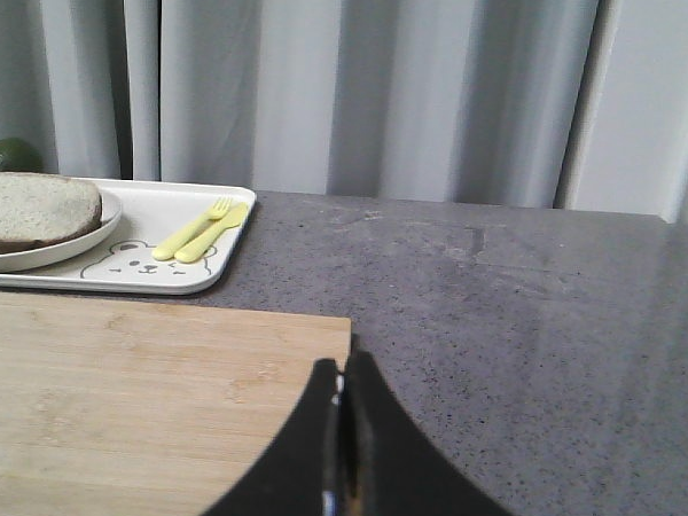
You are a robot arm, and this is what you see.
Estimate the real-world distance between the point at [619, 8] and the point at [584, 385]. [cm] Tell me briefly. Straight line: 45.5 centimeters.
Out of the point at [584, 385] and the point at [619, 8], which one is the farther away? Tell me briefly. the point at [619, 8]
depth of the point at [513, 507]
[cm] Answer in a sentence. Its depth is about 30.7 centimeters.
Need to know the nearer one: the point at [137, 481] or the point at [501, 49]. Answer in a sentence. It looks like the point at [137, 481] is nearer.
